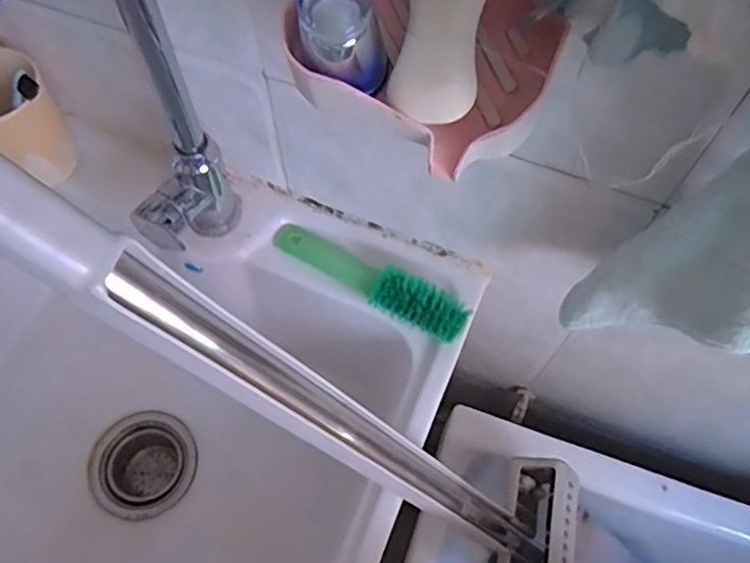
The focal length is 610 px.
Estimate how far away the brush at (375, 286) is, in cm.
54.0
